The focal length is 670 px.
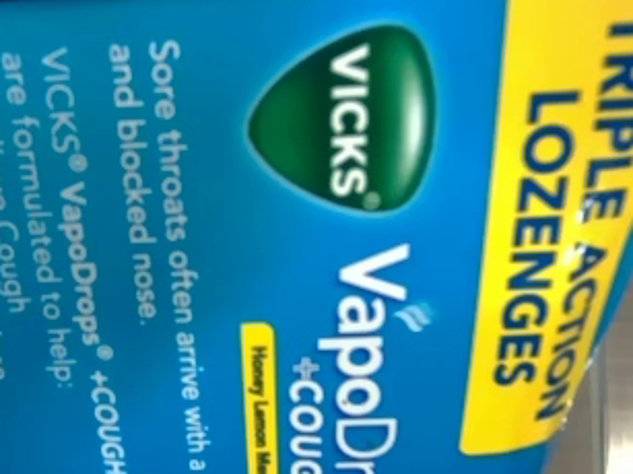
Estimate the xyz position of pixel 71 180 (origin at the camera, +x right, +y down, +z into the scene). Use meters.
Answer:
(-0.016, -0.004, 0.041)

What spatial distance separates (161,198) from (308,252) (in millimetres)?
10

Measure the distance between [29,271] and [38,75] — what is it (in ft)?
0.045

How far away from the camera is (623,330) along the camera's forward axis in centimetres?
18.5

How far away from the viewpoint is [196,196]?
0.139 feet

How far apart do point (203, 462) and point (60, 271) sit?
20 millimetres

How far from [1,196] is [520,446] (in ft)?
0.144

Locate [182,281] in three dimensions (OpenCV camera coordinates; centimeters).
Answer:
(-0.9, 0.3, 4.5)

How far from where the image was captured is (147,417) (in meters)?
0.050

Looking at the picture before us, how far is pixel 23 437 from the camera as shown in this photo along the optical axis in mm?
50

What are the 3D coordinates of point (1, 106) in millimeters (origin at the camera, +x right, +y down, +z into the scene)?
(-19, -8, 38)

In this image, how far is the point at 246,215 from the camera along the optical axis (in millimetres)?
44

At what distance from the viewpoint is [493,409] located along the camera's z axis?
0.054 meters

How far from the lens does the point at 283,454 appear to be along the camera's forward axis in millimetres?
53

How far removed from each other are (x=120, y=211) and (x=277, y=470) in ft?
0.084

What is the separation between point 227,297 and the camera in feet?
0.151

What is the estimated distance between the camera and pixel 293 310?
47 millimetres

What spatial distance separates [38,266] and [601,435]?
0.605 ft
